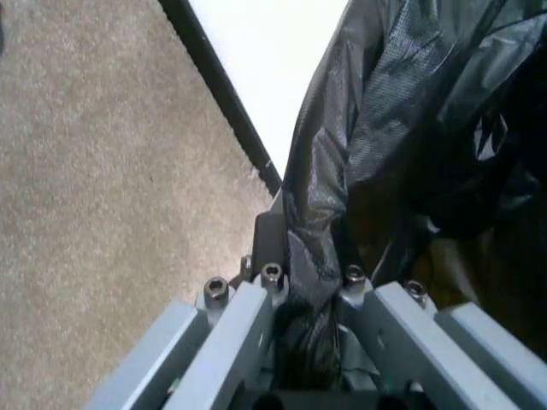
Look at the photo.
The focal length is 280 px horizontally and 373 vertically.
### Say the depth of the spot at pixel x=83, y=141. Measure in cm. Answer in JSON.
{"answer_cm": 36.5}

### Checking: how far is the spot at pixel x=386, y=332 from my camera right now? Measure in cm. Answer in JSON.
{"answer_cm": 7.8}

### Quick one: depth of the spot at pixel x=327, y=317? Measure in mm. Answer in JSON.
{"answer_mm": 92}

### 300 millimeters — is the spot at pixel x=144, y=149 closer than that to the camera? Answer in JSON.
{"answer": false}

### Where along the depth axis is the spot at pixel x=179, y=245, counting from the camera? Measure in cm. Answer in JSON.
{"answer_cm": 49.4}

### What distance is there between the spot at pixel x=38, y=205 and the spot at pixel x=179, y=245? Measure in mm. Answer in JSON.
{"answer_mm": 208}

